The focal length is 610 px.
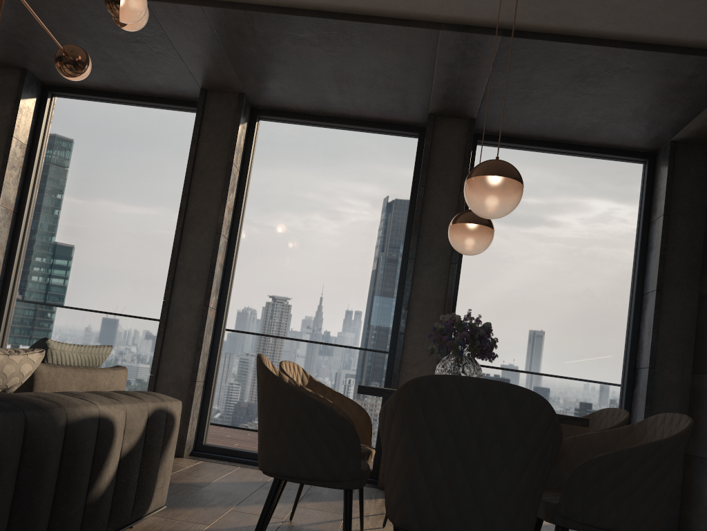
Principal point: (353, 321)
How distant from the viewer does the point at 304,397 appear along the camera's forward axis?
7.21ft

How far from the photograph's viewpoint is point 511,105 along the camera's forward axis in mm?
4619

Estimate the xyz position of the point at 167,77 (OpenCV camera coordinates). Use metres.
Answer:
(-1.52, -1.99, 4.99)

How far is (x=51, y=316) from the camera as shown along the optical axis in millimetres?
5268

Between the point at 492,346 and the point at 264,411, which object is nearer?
the point at 264,411

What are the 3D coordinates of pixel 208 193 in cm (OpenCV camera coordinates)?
(-120, -105, 502)

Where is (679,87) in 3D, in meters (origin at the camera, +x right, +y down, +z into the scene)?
(2.16, -1.55, 4.04)

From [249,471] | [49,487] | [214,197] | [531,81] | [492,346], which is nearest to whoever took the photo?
[49,487]

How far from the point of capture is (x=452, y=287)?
188 inches

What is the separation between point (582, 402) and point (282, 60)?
3512 millimetres

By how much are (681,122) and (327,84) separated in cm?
265

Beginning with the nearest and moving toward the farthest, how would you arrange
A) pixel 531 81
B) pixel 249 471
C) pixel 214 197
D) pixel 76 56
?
1. pixel 76 56
2. pixel 531 81
3. pixel 249 471
4. pixel 214 197

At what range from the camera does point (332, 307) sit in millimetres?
5129

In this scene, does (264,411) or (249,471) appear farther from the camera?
(249,471)

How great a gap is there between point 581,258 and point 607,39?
5.97 ft

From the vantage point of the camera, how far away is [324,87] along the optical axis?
4762mm

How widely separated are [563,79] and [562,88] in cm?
13

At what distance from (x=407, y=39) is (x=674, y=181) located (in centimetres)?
245

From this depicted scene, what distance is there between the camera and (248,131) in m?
5.30

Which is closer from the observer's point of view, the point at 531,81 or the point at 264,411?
the point at 264,411

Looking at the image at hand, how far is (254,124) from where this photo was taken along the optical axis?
530 centimetres

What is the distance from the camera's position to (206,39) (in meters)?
4.30

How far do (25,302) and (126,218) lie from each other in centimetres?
114
